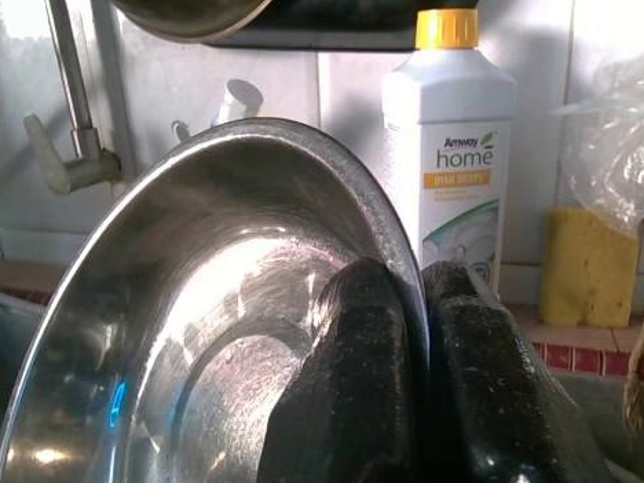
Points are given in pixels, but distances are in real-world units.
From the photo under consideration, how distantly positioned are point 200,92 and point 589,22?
31.3cm

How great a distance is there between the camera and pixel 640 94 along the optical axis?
31.0cm

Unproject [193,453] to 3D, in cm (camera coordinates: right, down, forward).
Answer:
(-3.9, 6.4, 16.9)

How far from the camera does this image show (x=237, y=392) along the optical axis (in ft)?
0.540

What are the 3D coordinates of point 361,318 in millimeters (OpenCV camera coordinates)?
(5, 10, 74)

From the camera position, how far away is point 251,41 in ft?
1.451

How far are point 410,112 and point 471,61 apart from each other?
48 mm

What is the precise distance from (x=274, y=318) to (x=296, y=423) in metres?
0.103

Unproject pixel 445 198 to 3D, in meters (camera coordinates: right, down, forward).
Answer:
(0.078, -0.027, 0.349)

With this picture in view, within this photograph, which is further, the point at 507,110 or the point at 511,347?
the point at 507,110

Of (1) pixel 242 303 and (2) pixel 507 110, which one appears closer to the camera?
(1) pixel 242 303

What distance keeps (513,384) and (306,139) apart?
75mm

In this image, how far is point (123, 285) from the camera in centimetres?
18.6

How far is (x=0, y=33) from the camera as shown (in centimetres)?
53.6

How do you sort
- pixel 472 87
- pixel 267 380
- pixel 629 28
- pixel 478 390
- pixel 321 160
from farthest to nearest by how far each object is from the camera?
pixel 629 28, pixel 472 87, pixel 267 380, pixel 321 160, pixel 478 390

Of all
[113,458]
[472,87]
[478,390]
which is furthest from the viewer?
[472,87]

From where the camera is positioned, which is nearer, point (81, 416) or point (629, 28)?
point (81, 416)

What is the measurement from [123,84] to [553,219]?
1.267 feet

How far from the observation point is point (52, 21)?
0.476 m

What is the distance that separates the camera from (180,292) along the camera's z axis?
0.189 m

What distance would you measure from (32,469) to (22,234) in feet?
1.624

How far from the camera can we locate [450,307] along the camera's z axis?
0.256 feet

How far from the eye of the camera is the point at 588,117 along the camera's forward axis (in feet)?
1.141
